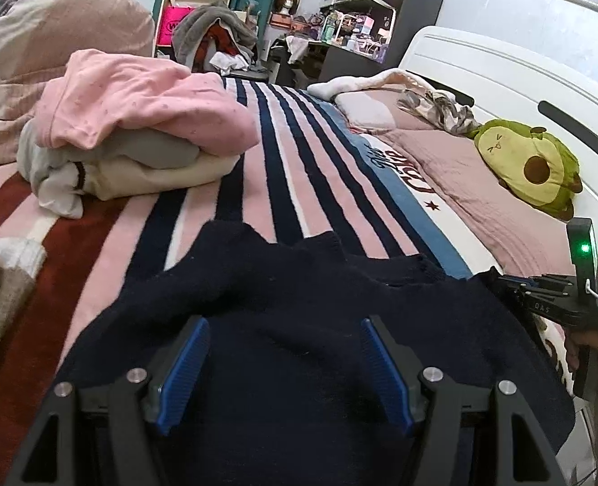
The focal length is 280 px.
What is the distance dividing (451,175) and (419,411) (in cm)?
63.8

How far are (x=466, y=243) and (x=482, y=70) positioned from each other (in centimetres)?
91.4

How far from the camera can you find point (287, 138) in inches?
22.95

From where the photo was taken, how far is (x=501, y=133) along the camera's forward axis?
616 mm

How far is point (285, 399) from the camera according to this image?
0.448 feet

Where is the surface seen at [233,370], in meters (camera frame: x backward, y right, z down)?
(-0.140, -0.036, 0.072)

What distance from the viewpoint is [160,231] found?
0.818 ft

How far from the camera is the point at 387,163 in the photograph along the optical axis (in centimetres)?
62.7

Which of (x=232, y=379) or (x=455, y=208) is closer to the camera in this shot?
(x=232, y=379)

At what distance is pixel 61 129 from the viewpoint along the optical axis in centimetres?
16.7

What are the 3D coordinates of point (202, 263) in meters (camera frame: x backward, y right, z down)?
(-0.182, -0.066, 0.014)

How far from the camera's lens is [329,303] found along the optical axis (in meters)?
0.21

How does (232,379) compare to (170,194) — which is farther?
(170,194)

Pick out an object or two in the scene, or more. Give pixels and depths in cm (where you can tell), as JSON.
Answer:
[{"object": "avocado plush", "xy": [530, 165]}, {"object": "pink garment", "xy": [138, 111], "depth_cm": 20.2}, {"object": "dark navy sweater", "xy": [287, 295], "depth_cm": 19.6}, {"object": "striped blanket", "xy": [269, 160], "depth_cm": 46.1}]

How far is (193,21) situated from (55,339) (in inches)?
77.88

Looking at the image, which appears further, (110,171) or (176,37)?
(176,37)

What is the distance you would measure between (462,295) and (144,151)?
38.4cm

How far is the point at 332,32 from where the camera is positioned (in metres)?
1.24
